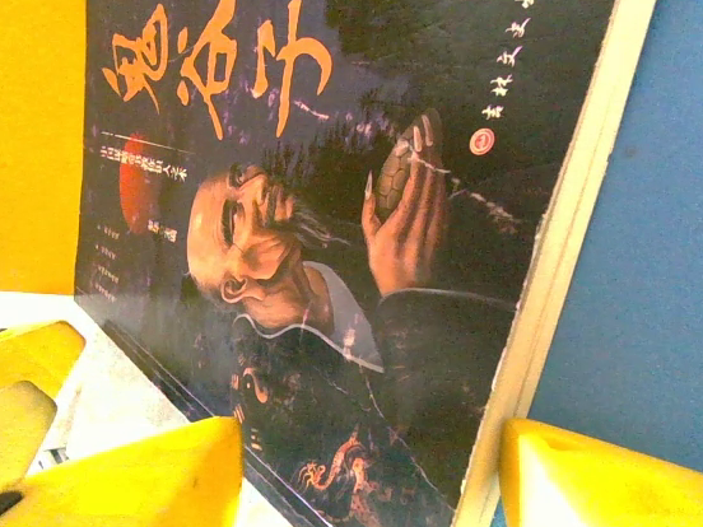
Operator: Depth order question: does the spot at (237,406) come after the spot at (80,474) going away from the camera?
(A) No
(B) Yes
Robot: B
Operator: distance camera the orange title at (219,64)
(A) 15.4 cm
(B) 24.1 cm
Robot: A
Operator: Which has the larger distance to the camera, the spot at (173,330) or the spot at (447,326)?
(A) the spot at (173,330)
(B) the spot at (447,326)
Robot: A
